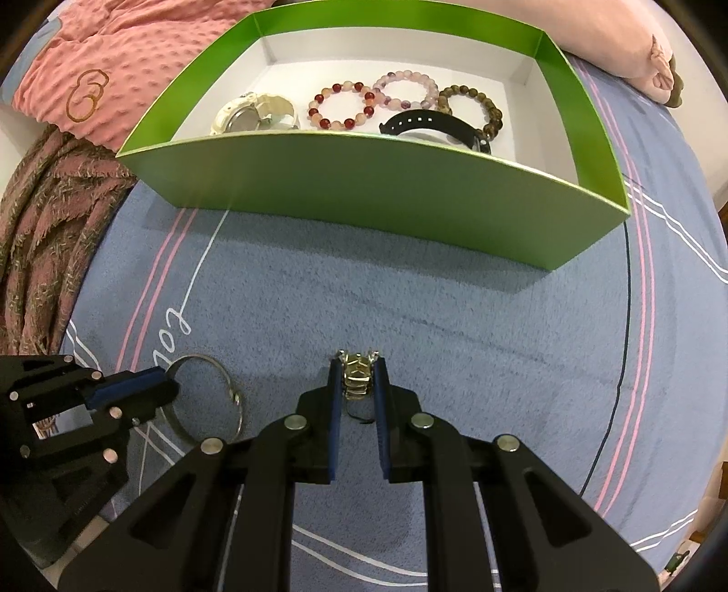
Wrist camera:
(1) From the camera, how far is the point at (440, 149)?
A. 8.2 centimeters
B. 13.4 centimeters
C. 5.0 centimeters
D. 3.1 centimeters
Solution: A. 8.2 centimeters
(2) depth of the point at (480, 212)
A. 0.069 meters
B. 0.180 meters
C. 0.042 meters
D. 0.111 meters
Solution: D. 0.111 meters
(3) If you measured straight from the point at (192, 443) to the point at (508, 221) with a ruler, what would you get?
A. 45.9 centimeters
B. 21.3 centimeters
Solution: B. 21.3 centimeters
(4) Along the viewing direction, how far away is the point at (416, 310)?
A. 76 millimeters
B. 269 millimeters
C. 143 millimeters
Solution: C. 143 millimeters
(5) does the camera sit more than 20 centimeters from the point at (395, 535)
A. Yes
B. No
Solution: B. No
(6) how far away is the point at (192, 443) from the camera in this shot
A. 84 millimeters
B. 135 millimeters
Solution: B. 135 millimeters
